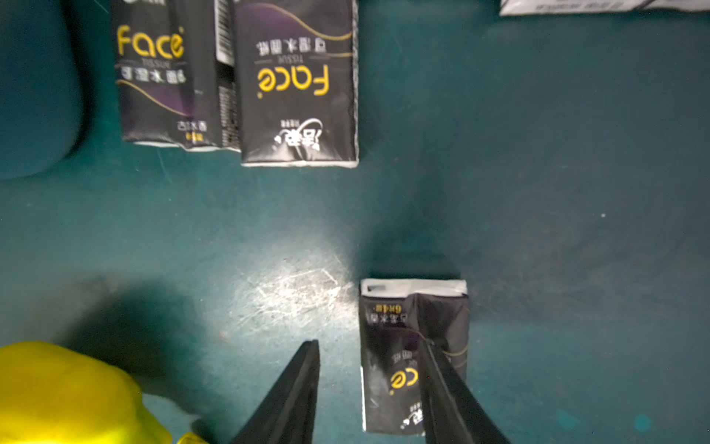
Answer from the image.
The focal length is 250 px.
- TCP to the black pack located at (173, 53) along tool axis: 2 inches
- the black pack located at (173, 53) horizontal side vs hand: Left
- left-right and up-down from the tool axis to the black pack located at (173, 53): 3 inches to the left and 4 inches up
